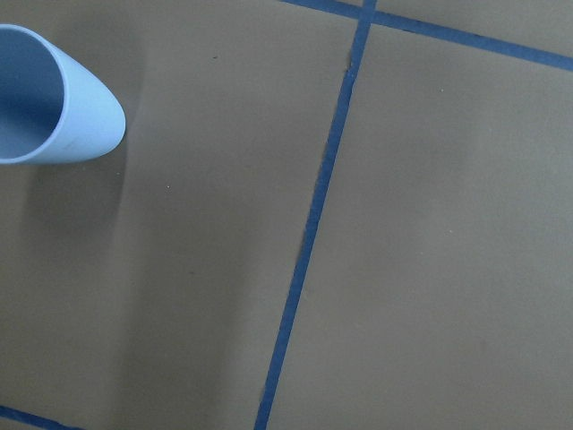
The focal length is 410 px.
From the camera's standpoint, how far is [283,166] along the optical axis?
33.4cm

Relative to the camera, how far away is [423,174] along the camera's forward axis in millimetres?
330

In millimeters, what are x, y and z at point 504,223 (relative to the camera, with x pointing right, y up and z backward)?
(172, -8, -329)

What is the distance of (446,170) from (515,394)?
0.191 meters

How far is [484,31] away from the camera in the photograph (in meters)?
0.322

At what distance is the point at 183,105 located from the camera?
335 mm

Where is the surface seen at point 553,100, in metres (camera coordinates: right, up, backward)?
(0.208, 0.088, -0.322)

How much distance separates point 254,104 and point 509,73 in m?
0.201

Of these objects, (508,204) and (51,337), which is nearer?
(508,204)

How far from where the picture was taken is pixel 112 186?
0.341 meters

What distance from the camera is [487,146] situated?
32.6 centimetres

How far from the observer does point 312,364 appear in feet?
1.122

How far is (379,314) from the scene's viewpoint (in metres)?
0.337

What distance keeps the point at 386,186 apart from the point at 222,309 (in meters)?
0.167

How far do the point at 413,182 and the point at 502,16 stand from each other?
145 mm

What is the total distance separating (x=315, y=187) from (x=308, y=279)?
0.248ft

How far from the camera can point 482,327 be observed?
1.096ft

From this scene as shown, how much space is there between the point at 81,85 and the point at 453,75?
26.8cm

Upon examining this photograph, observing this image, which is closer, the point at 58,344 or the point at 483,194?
the point at 483,194

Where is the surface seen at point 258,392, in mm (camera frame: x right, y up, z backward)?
(-24, -150, -346)
